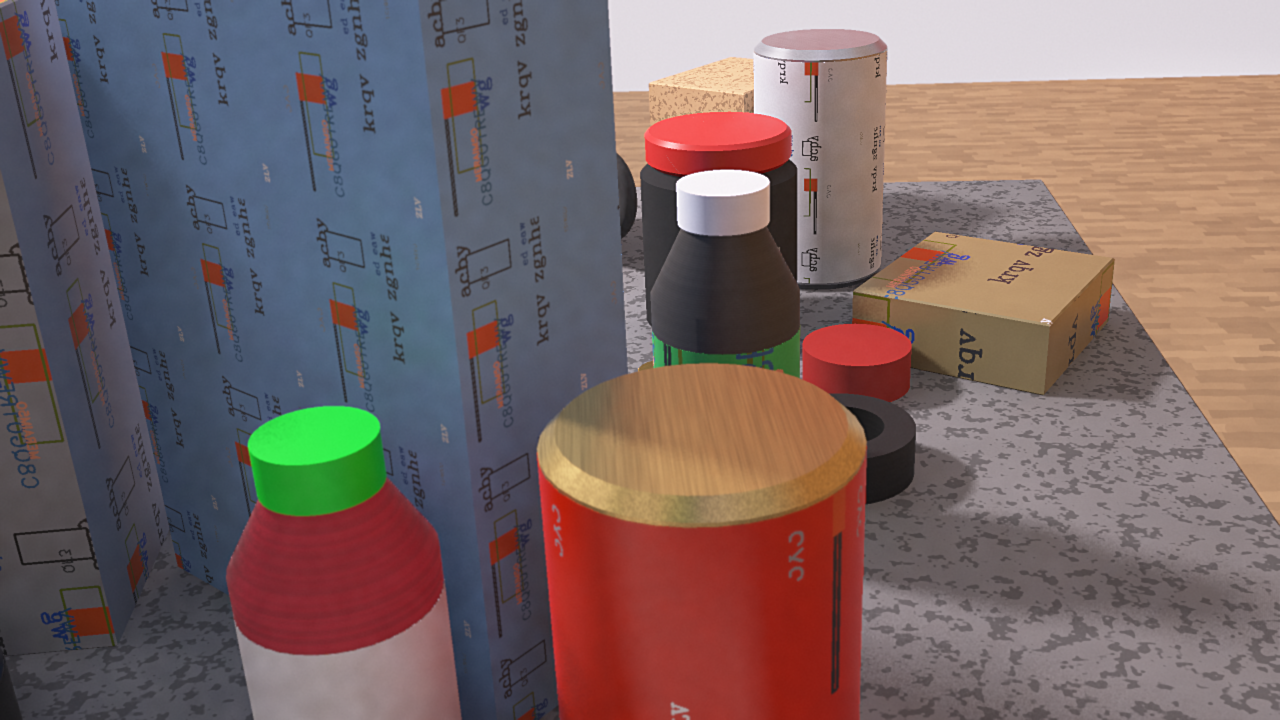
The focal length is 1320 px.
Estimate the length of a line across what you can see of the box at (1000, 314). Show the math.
Actual size: about 11.6 cm
Edge pixels: (853, 293), (1100, 329)
Size in pixels = sqrt((1100 - 853)^2 + (329 - 293)^2) = 250 px
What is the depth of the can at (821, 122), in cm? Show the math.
Actual size: about 13.0 cm
Edge pixels: (821, 29), (821, 289)
Size in pixels = 289 - 29 = 260 px
Depth = focal length * actual size / size in pixels = 1320 * 13.0 / 260 = 66.0 cm
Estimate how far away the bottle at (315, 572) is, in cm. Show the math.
Actual size: about 4.9 cm
Edge pixels: (227, 583), (440, 557)
Size in pixels = sqrt((440 - 227)^2 + (583 - 557)^2) = 215 px
Depth = focal length * actual size / size in pixels = 1320 * 4.9 / 215 = 30.1 cm
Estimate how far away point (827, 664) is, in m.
0.290
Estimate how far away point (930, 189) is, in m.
0.829
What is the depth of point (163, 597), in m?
0.441
